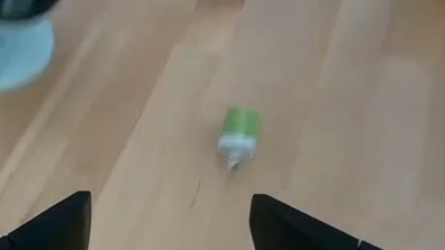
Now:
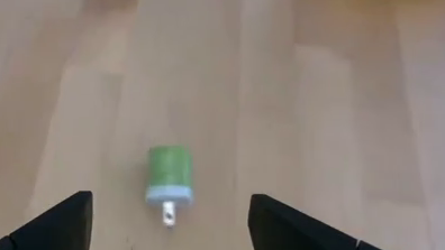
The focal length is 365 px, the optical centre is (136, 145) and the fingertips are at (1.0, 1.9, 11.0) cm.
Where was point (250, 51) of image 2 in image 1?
[336, 54]
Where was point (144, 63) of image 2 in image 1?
[239, 50]
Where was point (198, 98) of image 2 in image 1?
[278, 82]
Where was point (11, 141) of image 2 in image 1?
[125, 91]
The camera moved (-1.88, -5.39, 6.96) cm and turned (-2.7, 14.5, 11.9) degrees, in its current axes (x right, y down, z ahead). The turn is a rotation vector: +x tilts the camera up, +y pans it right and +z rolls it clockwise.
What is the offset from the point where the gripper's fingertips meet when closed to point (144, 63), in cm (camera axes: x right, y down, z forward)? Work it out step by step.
Same point in image 1: (239, 50)
Lens distortion: small
Corrected for the turn = (239, 50) rotated by (2.7, -14.5, -11.9) degrees = (122, 25)
Disparity in y = 25 - 63 = -38 px
Pixels from centre = 25 - 145 = -120 px
Depth = (focal length · move down - pixels from centre · move ahead) / disparity = (365 · (-5.39) - (-120) · 6.96) / (-38) = (-1967.35 - (-835.2)) / (-38) = -1132.15 / (-38) = 29.8 cm
Right of the camera = (x - centre x) · depth / focal length = (144 - 136) · 29.8 / 365 = 0.7 cm
Down from the camera = (y - centre y) · depth / focal length = (63 - 145) · 29.8 / 365 = -6.7 cm
Offset = (right, down, depth) - fingertips = (0.7, -6.7, 29.8) - (1.0, 1.9, 11.0) = (-0.3, -8.6, 18.8) cm
Between the fingers? no
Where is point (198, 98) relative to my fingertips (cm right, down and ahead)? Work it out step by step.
Same point in image 1: (278, 82)
Lens distortion: small
Corrected for the turn = (278, 82) rotated by (2.7, -14.5, -11.9) degrees = (164, 51)
Disparity in y = 51 - 98 = -47 px
Pixels from centre = 51 - 145 = -94 px
Depth = (focal length · move down - pixels from centre · move ahead) / disparity = (365 · (-5.39) - (-94) · 6.96) / (-47) = (-1967.35 - (-654.24)) / (-47) = -1313.11 / (-47) = 27.9 cm
Right of the camera = (x - centre x) · depth / focal length = (198 - 136) · 27.9 / 365 = 4.7 cm
Down from the camera = (y - centre y) · depth / focal length = (98 - 145) · 27.9 / 365 = -3.6 cm
Offset = (right, down, depth) - fingertips = (4.7, -3.6, 27.9) - (1.0, 1.9, 11.0) = (3.7, -5.5, 16.9) cm
Between the fingers? no
